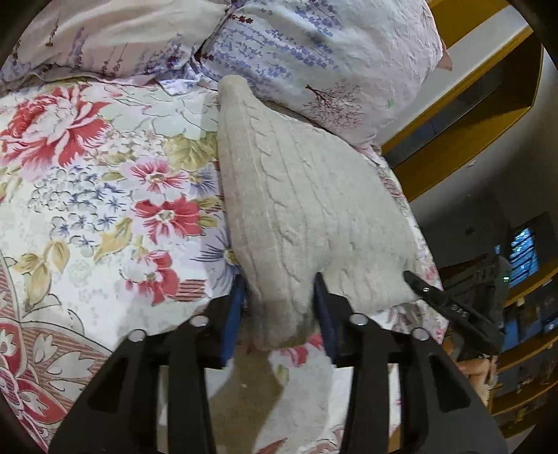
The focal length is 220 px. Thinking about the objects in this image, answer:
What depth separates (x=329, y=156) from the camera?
211 millimetres

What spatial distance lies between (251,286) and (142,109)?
0.172 metres

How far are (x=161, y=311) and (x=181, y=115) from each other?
0.553ft

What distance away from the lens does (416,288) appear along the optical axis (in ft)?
0.672

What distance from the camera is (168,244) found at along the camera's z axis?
0.111 metres

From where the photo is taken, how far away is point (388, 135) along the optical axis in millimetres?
640

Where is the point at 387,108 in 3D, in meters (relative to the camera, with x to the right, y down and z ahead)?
(0.211, -0.229, 0.324)

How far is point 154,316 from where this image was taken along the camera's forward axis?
0.283 feet

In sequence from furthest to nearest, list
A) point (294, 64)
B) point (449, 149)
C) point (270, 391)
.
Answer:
point (449, 149)
point (294, 64)
point (270, 391)

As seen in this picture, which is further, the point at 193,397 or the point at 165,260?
the point at 165,260

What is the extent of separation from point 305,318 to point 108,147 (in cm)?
16.6

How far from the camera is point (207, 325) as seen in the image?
0.073m

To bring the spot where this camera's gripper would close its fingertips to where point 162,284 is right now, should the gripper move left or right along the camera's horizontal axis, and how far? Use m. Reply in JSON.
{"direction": "left", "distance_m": 0.060}

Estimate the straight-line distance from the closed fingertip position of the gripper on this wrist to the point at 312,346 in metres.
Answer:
0.055

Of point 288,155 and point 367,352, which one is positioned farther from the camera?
point 288,155

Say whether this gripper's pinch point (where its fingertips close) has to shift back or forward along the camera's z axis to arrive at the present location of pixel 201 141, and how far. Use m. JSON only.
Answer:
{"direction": "forward", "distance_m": 0.036}

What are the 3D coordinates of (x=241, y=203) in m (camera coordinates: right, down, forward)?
(-0.021, -0.015, 0.124)

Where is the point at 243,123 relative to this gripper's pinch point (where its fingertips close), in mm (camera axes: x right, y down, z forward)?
(-25, -113, 14)

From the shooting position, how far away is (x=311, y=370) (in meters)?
0.120

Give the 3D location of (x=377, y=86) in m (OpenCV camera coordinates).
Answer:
(0.170, -0.239, 0.276)

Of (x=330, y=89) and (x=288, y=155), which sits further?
(x=330, y=89)

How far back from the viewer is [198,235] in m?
0.128

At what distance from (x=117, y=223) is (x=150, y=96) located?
14.2 centimetres

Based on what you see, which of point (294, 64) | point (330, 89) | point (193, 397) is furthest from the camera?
point (330, 89)

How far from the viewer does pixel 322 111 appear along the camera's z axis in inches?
12.39

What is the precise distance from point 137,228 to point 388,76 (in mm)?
405

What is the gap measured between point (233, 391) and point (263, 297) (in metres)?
0.057
